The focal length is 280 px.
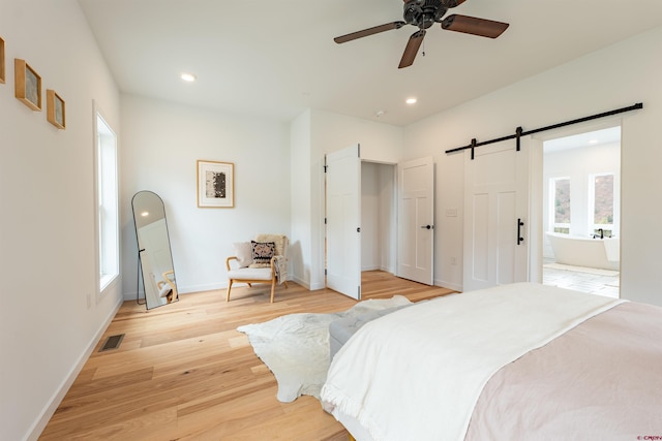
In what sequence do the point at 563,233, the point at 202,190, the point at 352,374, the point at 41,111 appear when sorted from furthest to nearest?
the point at 563,233
the point at 202,190
the point at 41,111
the point at 352,374

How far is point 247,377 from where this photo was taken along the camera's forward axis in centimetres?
197

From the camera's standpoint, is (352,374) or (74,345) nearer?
(352,374)

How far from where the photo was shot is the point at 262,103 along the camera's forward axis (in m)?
4.01

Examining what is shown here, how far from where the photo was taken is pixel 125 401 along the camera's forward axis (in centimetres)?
171

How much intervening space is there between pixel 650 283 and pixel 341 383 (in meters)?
3.10

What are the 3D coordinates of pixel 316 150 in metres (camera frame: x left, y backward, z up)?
(0.23, -4.23, 1.07)

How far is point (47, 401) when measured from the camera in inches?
61.2

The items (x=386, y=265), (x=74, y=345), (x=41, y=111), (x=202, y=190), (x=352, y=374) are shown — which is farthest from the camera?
(x=386, y=265)

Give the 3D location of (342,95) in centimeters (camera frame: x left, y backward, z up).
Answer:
(-16, -377, 171)

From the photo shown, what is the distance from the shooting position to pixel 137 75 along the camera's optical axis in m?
3.24

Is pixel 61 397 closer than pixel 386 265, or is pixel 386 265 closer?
pixel 61 397

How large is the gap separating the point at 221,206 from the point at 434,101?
3542 mm

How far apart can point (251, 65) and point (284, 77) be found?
415 millimetres

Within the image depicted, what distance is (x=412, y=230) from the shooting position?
15.9 ft

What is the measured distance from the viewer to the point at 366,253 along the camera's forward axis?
19.0ft

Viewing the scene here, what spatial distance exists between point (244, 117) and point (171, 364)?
143 inches

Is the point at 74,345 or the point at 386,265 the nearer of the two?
the point at 74,345

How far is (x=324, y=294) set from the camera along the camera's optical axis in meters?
3.98

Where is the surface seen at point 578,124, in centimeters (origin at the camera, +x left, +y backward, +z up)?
(-262, -292, 102)

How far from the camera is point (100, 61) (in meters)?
2.76

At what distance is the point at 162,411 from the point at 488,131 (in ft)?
14.6

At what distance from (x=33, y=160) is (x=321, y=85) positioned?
2829 mm
